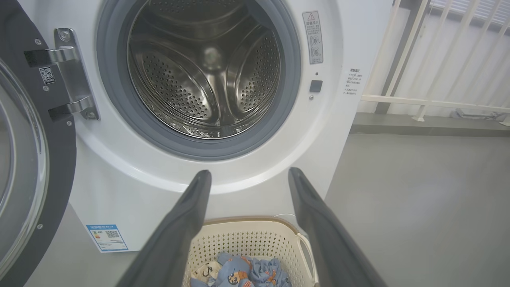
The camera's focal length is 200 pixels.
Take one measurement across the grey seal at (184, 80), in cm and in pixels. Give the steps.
Actual size ≈ 33.2 cm
Opposite edges: (102, 80), (299, 80)
Size in pixels = 299 − 102 = 197 px
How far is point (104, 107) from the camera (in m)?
0.327
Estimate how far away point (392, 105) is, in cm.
157.7
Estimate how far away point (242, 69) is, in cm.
62.9
